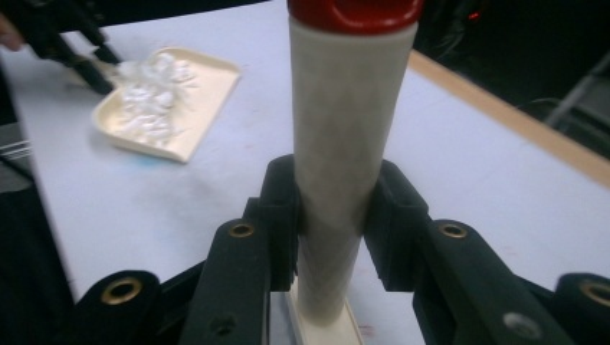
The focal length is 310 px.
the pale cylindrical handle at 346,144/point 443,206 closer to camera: The pale cylindrical handle at 346,144
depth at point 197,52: 41.3 cm
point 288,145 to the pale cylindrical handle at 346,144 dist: 27.4 cm
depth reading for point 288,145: 34.4 cm
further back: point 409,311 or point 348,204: Point 409,311
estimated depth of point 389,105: 7.0 cm
